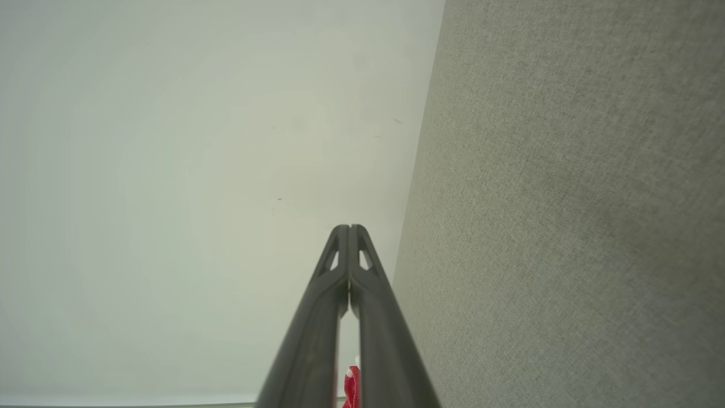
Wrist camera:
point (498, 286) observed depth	194mm
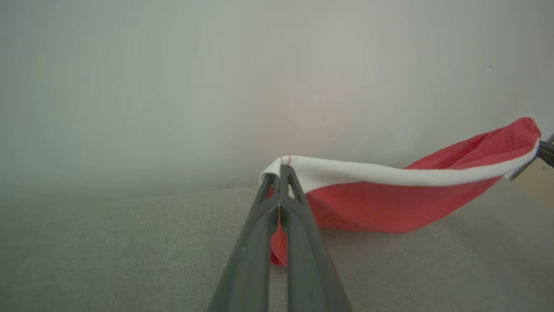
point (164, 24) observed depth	231mm
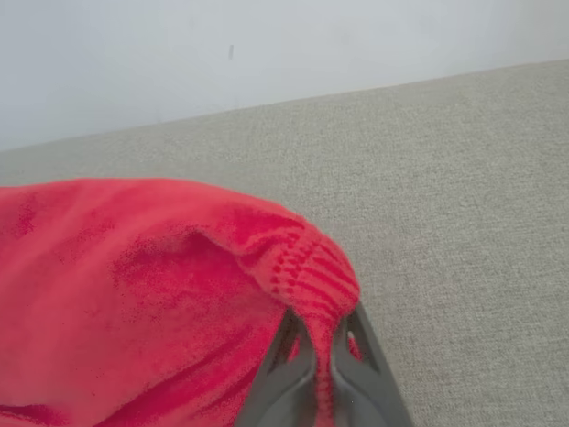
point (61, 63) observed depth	551mm
